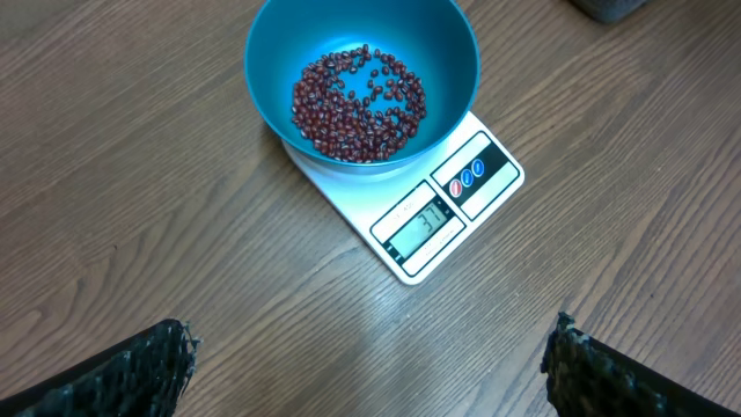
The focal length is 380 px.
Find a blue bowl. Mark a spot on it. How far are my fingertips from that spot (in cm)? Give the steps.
Where the fingertips would meet: pixel (368, 342), depth ~ 9.5 cm
Blue bowl: pixel (420, 30), depth ~ 31.2 cm
Ahead = object depth - fingertip depth = 31.2 - 9.5 = 21.7 cm
Right of the fingertips ~ 4.2 cm
Down from the fingertips ~ -18.3 cm
Distance = sqrt(ahead**2 + right**2 + down**2) = sqrt(21.7**2 + 4.2**2 + (-18.3)**2) = 28.7 cm
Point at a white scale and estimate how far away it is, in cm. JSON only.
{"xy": [415, 207], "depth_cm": 32.4}
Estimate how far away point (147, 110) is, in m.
0.358
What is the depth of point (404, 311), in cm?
32.1
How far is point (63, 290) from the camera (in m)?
0.313
